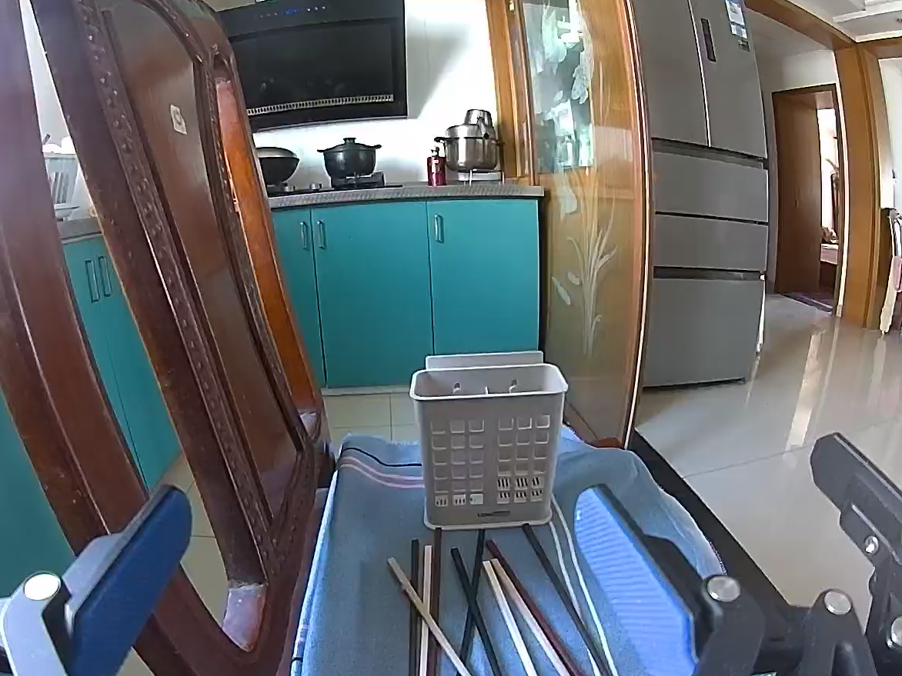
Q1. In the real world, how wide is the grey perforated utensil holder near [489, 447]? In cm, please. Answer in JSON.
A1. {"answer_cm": 13.1}

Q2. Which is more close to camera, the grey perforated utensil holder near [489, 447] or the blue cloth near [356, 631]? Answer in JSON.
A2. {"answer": "blue cloth"}

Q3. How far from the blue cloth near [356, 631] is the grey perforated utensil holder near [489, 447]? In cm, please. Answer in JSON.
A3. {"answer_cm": 20.2}

